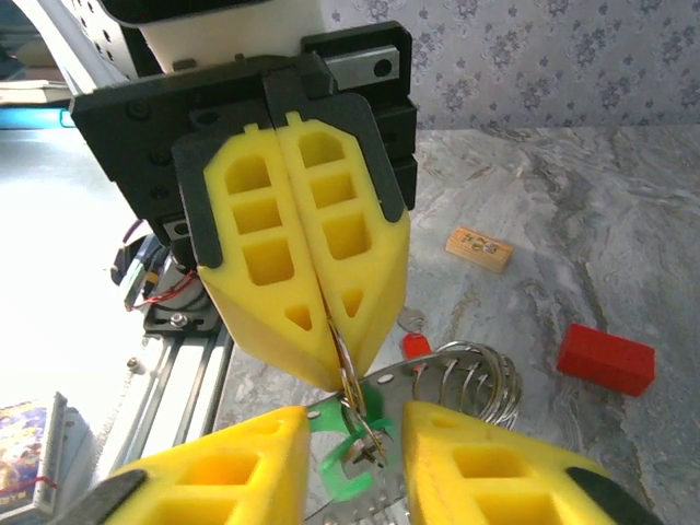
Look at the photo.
A card covers exactly one half of the image, right or left. Which half must it be if the small wooden block at column 478, row 247 is showing? Left.
Working left-to-right across the frame, which of the red block at column 607, row 359 and the small wooden block at column 478, row 247 gets handled last, the small wooden block at column 478, row 247 or the red block at column 607, row 359? The red block.
Which side of the red key at column 415, row 345, right or left from the camera's view, is nearer to the red block at column 607, row 359 for a hand to reach in? Right.
